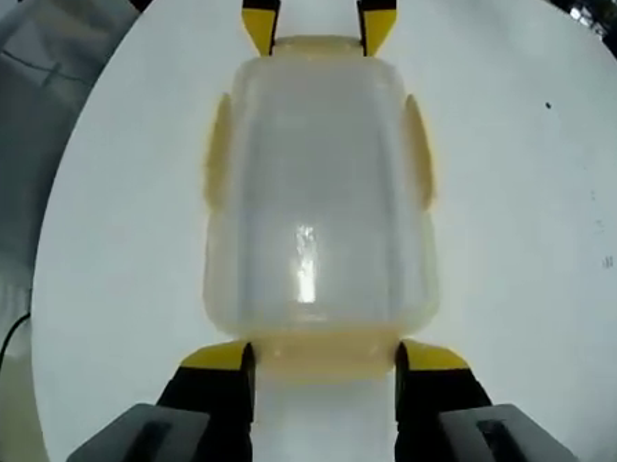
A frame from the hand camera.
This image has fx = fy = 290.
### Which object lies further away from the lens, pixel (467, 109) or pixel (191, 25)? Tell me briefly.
Of pixel (467, 109) and pixel (191, 25), the one farther from the camera is pixel (191, 25).

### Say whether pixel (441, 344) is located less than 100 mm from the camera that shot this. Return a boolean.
False

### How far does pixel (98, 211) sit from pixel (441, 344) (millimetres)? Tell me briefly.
Between pixel (441, 344) and pixel (98, 211), the distance is 299 mm.

